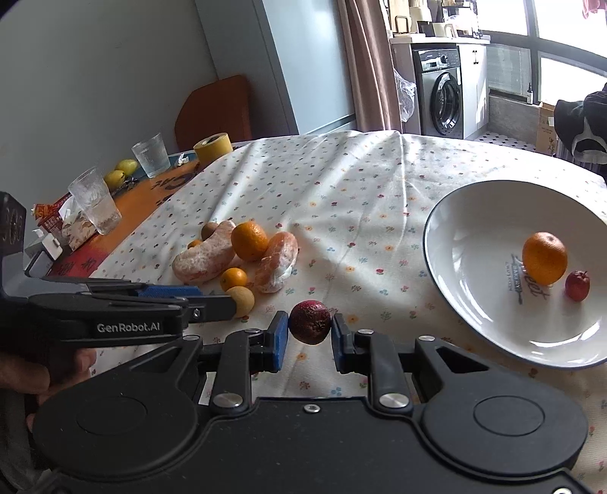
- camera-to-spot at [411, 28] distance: 128.6 cm
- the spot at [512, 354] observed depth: 11.9 cm
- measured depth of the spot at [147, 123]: 105.5 cm
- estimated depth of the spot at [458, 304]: 15.9 cm
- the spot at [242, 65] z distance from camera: 97.0 cm
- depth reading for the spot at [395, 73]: 110.9 cm
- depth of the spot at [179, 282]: 28.0 cm
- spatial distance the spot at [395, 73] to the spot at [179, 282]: 131.8 cm
